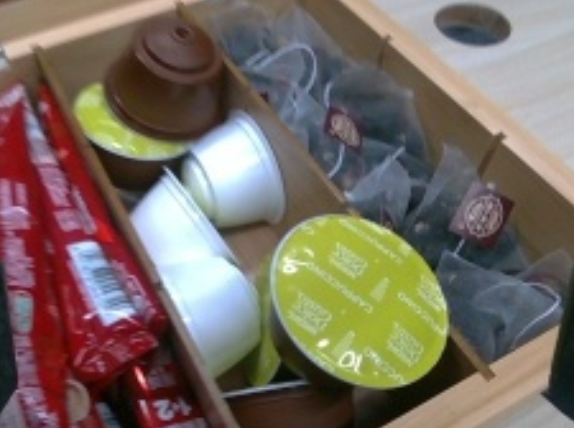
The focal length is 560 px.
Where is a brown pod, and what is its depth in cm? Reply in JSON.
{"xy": [167, 77], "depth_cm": 21.5}
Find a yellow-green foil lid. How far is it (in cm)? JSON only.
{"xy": [353, 284], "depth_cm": 15.6}
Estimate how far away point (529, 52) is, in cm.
35.4
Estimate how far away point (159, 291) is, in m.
0.175
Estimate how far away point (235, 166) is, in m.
0.231
